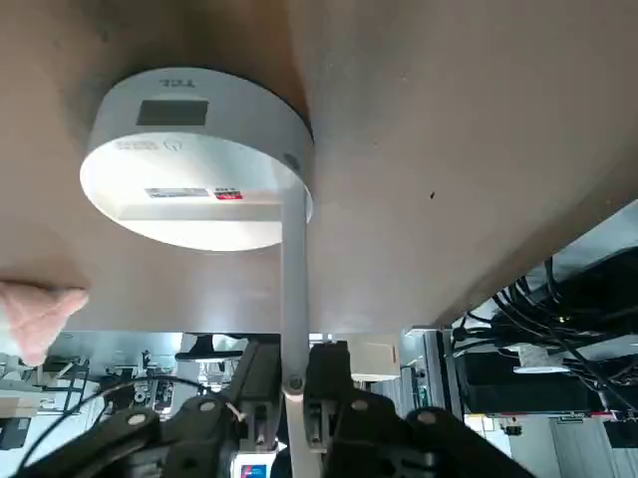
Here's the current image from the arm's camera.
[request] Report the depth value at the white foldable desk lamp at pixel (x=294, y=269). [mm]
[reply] 163mm
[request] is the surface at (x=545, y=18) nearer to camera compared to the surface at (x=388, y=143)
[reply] Yes
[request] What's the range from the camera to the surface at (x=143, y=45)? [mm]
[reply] 158mm
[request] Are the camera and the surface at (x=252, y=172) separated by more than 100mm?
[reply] Yes
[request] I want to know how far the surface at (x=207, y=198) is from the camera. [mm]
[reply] 198mm
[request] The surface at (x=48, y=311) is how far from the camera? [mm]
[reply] 410mm
